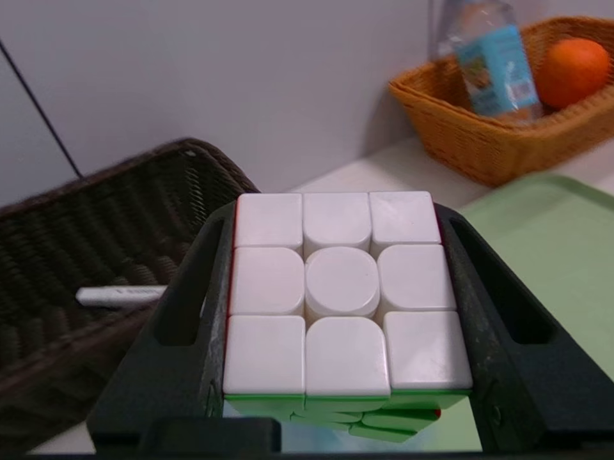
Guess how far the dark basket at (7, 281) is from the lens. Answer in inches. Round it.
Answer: Approximately 14 inches.
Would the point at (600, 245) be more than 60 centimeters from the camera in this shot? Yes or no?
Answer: No.
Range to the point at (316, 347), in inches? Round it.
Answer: Approximately 3 inches.
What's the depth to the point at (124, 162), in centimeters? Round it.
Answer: Approximately 37 centimeters.
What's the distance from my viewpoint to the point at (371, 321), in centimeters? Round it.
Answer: Approximately 9 centimeters.
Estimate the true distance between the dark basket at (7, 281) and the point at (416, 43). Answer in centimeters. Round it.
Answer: Approximately 47 centimeters.
